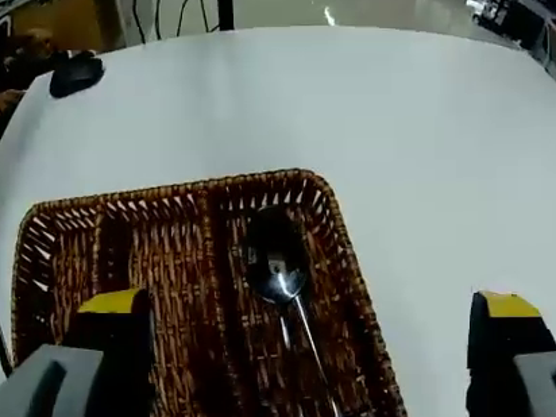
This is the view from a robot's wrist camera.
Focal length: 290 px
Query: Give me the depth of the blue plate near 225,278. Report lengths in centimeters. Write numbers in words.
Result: blue plate not visible
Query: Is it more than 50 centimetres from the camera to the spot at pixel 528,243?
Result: no
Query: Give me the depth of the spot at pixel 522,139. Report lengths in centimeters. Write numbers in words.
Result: thirty centimetres
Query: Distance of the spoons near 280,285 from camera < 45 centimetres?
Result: yes
